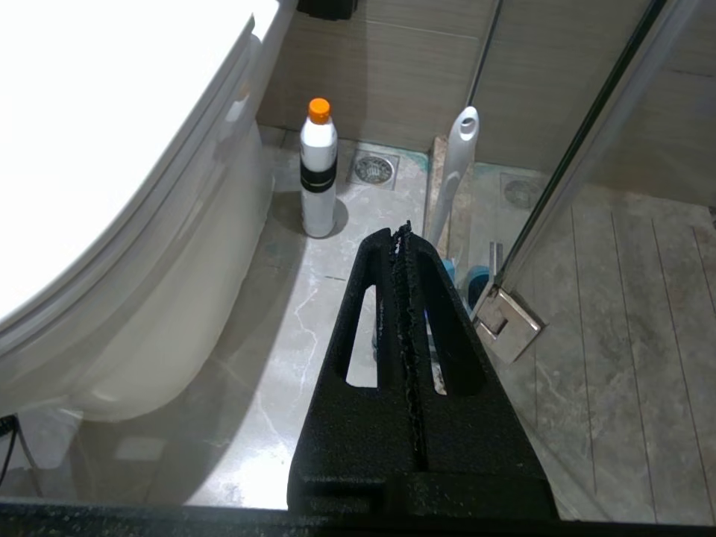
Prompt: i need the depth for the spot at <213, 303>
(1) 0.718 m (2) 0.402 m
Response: (1) 0.718 m

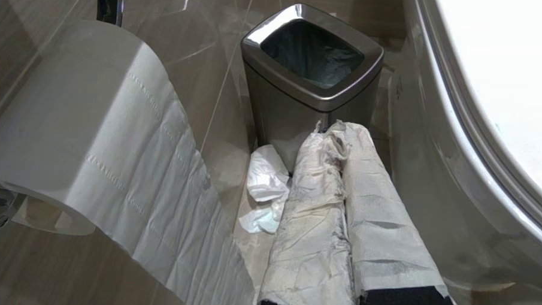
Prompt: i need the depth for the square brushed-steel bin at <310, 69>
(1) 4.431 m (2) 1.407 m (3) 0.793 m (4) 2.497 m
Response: (3) 0.793 m

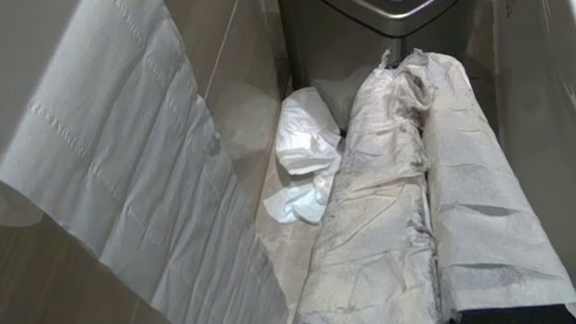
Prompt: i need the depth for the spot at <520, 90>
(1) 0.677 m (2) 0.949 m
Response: (1) 0.677 m

